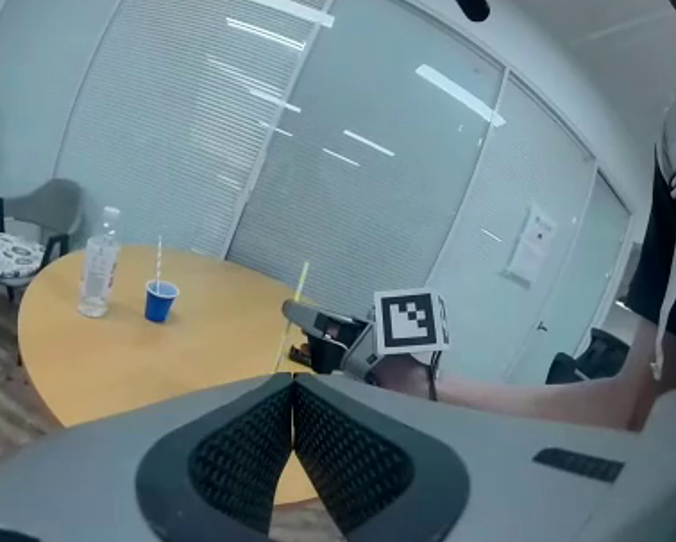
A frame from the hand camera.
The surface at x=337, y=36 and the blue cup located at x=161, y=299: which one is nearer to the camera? blue cup located at x=161, y=299
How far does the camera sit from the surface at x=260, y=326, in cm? 76.0
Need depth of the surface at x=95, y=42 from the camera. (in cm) 76.4
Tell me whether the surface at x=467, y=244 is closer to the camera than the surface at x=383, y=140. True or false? false
